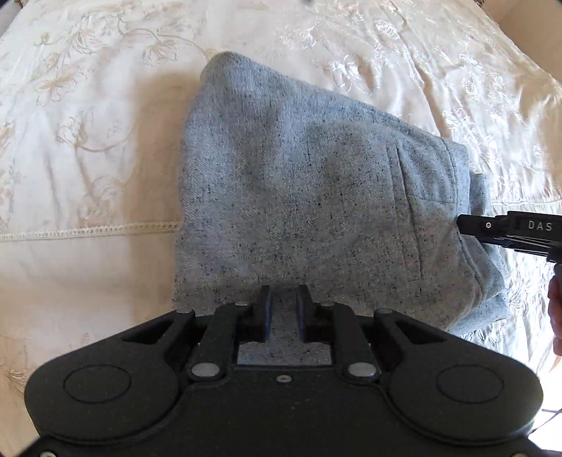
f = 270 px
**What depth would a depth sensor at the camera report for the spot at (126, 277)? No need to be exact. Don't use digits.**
one hundred sixty millimetres

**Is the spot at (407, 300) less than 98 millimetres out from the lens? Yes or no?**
no

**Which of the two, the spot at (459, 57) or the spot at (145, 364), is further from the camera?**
the spot at (459, 57)

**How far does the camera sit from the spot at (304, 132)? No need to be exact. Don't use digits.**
one hundred seventy-one millimetres

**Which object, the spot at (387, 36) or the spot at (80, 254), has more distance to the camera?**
the spot at (387, 36)

